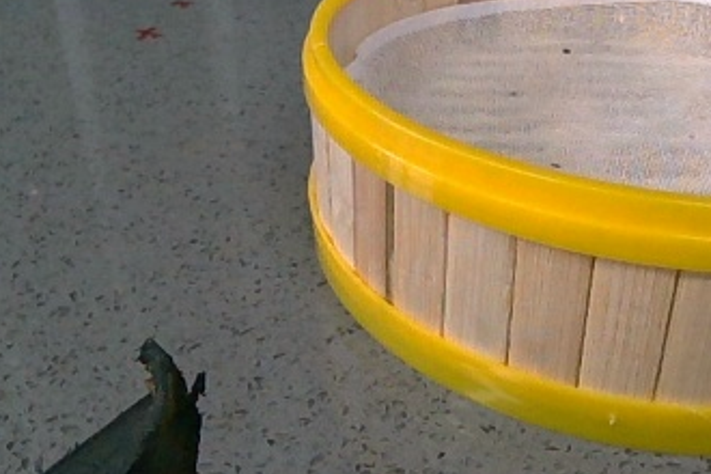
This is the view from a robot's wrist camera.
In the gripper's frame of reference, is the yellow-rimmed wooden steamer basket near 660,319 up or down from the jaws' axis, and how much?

Down by 0.039 m.

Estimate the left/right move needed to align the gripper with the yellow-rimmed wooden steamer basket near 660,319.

Right by 0.032 m.

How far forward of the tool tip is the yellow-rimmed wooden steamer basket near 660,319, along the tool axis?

About 0.072 m.

